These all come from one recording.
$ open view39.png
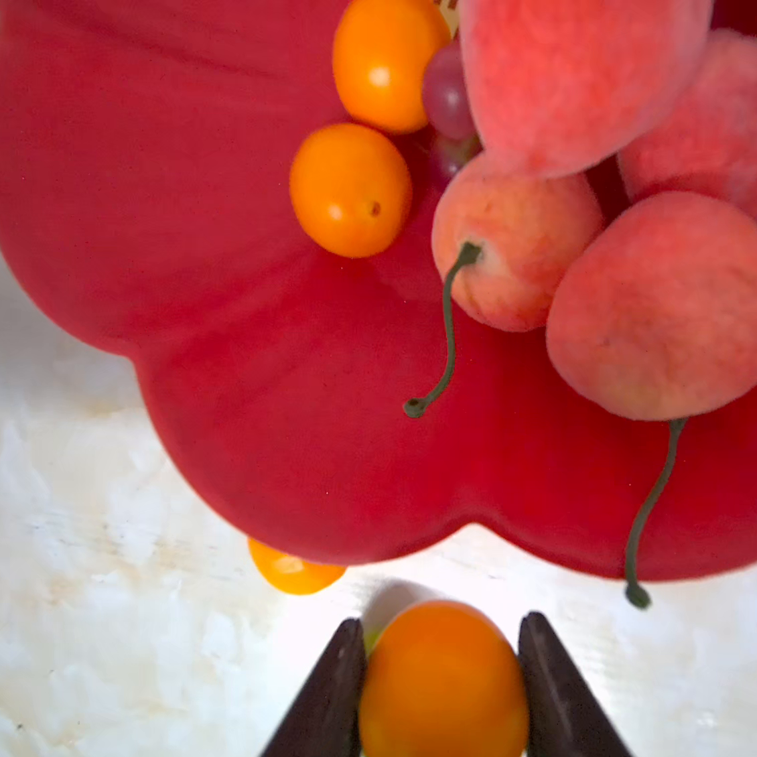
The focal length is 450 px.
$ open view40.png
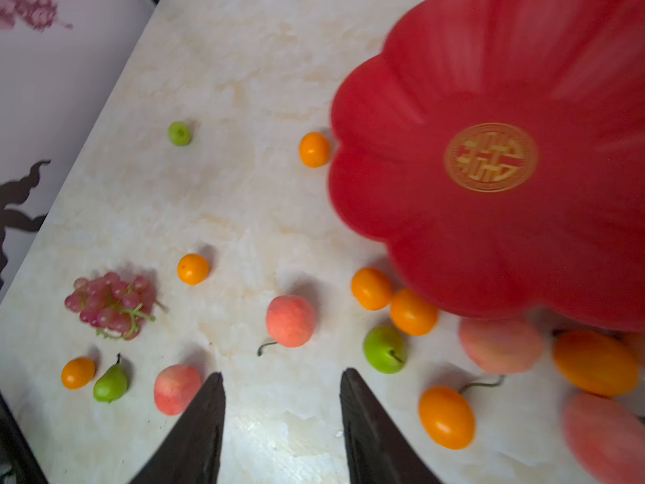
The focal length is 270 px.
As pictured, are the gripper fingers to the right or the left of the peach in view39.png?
left

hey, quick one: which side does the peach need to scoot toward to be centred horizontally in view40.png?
right

